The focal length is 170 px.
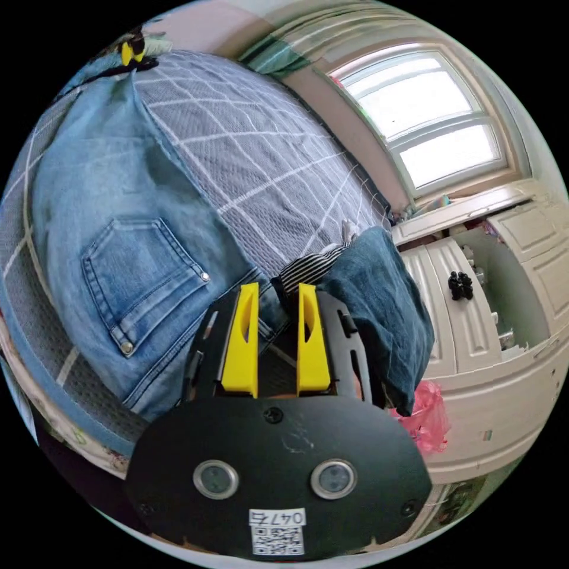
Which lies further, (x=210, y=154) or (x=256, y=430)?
(x=210, y=154)

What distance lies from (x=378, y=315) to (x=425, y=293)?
0.98 meters

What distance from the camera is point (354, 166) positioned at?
131.8 cm

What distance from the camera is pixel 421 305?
335 mm

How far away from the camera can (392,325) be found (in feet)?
0.62

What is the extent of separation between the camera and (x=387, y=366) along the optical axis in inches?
6.35

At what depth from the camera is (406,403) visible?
18.1 cm

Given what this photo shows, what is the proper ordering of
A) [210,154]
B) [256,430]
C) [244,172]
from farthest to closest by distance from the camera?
[244,172], [210,154], [256,430]

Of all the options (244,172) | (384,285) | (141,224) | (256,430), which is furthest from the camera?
(244,172)

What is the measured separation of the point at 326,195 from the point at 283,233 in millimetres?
382

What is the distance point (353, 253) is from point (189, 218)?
227mm

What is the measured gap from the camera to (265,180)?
0.38 m

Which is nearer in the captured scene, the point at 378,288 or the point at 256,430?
the point at 256,430

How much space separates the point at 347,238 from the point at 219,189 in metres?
0.47

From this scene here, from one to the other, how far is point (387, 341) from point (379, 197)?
1.86m

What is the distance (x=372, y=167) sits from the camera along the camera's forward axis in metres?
1.28

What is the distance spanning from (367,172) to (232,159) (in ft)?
5.40

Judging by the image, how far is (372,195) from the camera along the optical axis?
4.700 feet

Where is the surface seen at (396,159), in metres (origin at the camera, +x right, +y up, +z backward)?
(1.129, 1.291, -1.162)

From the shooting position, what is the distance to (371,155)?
1196mm

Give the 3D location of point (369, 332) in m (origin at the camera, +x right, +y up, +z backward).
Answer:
(0.076, -0.041, -0.137)

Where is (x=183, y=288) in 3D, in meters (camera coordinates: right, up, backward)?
(-0.123, -0.002, -0.177)
